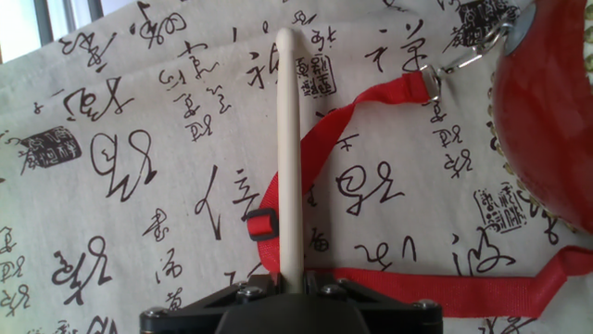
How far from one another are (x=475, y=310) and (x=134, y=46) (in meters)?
0.295

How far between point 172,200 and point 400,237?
15.5cm

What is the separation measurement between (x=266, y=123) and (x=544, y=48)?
0.172m

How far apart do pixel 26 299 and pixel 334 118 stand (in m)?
0.233

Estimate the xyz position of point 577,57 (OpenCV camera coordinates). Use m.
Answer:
(0.128, -0.049, 0.194)

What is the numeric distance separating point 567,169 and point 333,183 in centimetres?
13.5

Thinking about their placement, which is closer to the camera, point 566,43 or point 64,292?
point 566,43

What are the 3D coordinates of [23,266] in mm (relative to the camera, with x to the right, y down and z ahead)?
(-181, 68, 275)

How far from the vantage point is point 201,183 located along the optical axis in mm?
286

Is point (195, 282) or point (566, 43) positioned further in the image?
point (195, 282)

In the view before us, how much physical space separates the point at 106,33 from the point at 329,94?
0.564 feet

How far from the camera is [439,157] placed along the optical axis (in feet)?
0.947

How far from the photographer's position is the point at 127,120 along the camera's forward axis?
0.951 feet

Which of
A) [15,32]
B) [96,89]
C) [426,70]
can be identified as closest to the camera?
[96,89]

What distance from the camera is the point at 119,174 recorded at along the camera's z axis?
0.946 ft

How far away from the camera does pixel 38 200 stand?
0.935ft

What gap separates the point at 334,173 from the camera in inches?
11.32

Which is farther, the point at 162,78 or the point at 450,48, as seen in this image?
the point at 450,48

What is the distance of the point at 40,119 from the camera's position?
0.265 metres

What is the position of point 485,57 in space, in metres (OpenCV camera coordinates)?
(0.133, -0.076, 0.300)

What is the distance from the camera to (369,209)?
0.926ft

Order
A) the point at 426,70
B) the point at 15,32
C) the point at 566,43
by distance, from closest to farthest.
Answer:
the point at 566,43
the point at 426,70
the point at 15,32

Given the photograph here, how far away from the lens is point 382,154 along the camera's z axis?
290 millimetres
